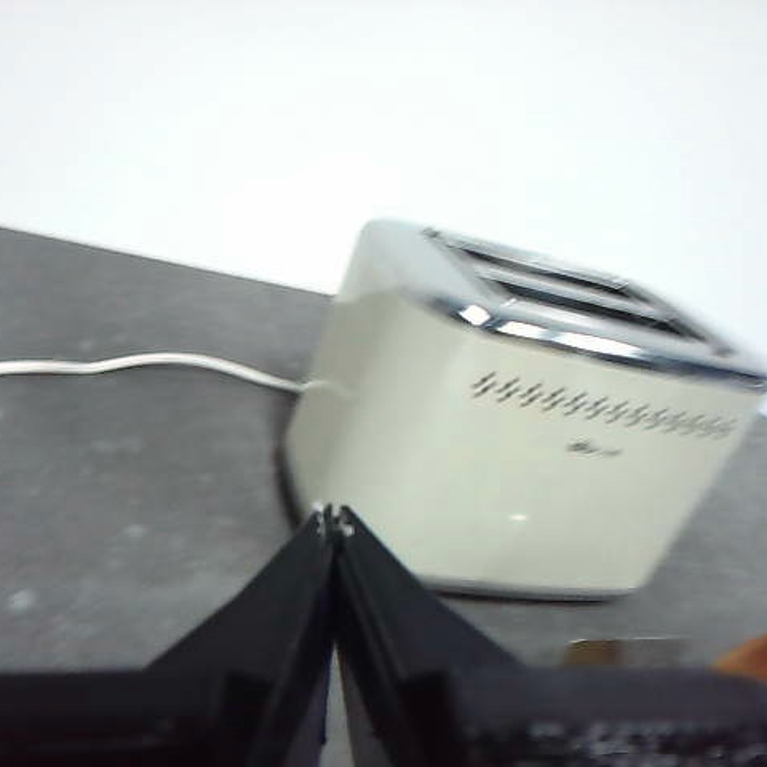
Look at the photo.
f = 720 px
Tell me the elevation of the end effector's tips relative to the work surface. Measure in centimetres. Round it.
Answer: 20
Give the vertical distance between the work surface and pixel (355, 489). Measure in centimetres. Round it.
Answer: 6
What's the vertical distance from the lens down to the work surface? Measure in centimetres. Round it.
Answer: 28
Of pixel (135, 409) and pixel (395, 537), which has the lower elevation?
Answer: pixel (135, 409)
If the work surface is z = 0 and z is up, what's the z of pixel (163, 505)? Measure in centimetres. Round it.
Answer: 0
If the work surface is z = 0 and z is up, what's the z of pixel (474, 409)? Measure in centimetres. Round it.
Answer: 13
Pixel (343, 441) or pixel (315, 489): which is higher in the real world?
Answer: pixel (343, 441)
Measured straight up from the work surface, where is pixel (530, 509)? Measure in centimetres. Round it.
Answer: 8
